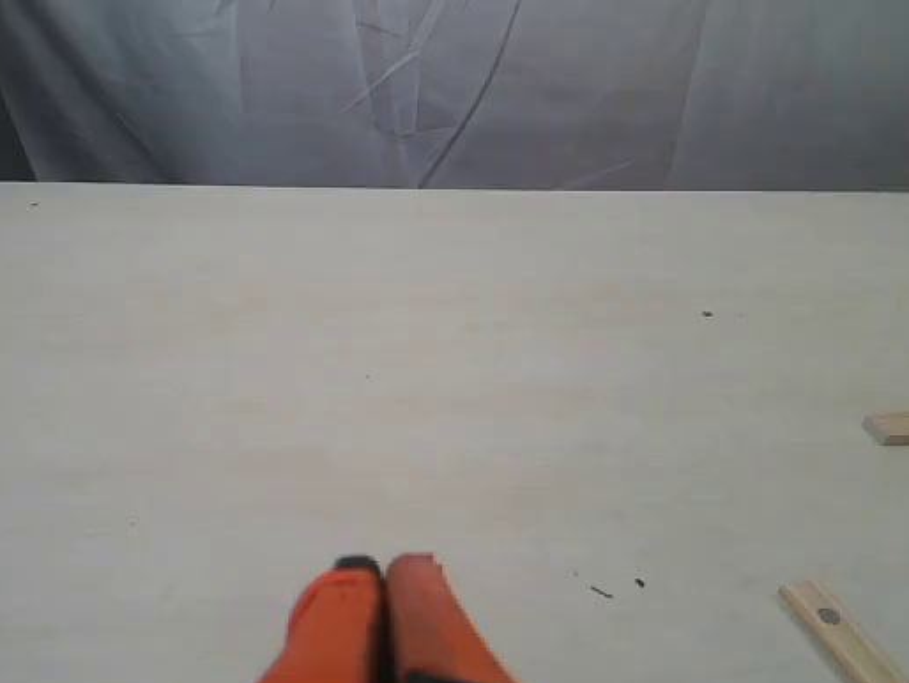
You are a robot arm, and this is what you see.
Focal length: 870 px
**Question:** How far to go forward till I'm level with the holed stick at (869,676)?
**Answer:** Approximately 161 mm.

**Question:** How should I move, left or right, to get my gripper in line with the crosswise stick at (908,427)?
**Answer:** The crosswise stick at (908,427)? right.

**Question:** How far away does the crosswise stick at (908,427) sit from the point where this was shot?
**Answer:** 441 mm.

**Question:** In this wrist-cam shot, is the holed stick at (869,676) on the left or the right side of the fingers?
**Answer:** Easy: right.

**Question:** How much higher or lower than the tool line is the holed stick at (869,676), as seen by the wrist camera?
**Answer:** The holed stick at (869,676) is 139 mm down.

